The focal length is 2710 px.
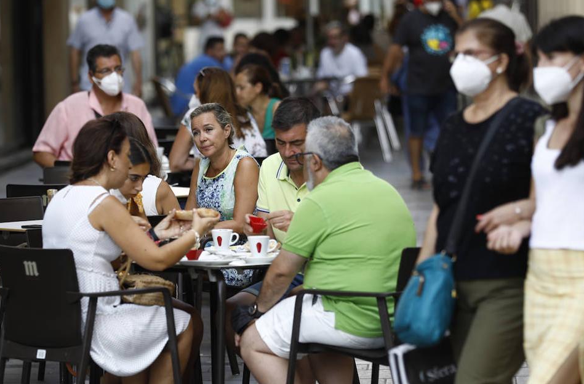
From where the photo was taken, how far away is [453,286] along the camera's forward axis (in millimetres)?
7783

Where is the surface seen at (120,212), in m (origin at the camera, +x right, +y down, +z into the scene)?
(-0.60, 0.07, 9.47)

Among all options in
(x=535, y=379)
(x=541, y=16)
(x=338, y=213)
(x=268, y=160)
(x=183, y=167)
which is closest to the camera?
(x=535, y=379)

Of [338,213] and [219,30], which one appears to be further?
[219,30]

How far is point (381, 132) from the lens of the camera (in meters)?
32.2

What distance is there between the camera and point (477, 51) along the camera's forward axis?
25.8ft

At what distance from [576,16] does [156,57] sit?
45.9m

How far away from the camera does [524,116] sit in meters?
7.78

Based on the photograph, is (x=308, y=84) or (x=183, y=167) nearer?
(x=183, y=167)

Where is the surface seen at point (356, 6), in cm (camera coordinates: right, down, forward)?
(108, -311, 4544)

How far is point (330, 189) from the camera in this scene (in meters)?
9.46

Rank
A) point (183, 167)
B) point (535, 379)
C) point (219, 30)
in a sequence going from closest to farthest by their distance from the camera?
point (535, 379) < point (183, 167) < point (219, 30)

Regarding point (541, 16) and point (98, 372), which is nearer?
point (98, 372)

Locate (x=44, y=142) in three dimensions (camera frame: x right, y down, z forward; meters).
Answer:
(-1.46, -0.29, 16.00)

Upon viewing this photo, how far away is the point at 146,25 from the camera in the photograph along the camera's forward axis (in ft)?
172

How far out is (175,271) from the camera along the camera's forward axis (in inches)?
420

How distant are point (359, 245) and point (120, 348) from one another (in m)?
0.92

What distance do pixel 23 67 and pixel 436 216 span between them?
1077 inches

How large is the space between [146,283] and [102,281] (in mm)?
377

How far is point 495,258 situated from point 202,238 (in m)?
4.46

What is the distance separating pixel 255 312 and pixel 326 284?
33.6 inches

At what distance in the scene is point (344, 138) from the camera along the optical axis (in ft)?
31.8

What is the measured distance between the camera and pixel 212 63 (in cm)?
2534
